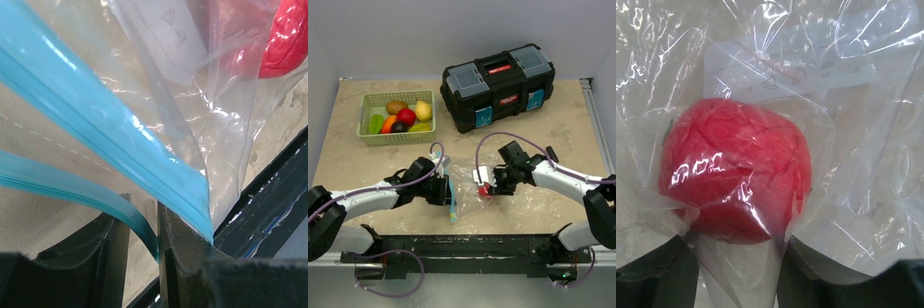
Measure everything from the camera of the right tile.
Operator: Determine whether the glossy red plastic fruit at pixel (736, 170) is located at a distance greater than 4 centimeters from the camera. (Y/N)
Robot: Y
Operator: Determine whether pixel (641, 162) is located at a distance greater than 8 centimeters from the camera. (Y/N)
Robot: Y
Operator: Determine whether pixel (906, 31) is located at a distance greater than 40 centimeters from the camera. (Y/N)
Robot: N
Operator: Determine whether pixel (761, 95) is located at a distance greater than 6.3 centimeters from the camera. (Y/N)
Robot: Y
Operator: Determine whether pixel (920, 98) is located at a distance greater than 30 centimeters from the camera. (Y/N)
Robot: N
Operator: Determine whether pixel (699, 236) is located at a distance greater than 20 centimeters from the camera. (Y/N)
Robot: N
